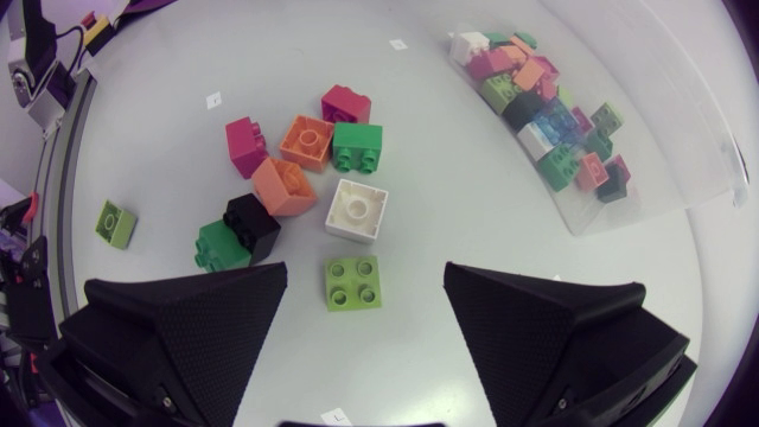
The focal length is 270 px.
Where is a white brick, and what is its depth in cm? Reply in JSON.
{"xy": [358, 210], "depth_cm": 17.1}
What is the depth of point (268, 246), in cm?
15.6
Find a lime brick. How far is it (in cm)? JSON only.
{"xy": [354, 282], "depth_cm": 15.0}
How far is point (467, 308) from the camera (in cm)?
8.2
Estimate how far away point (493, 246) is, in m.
0.18
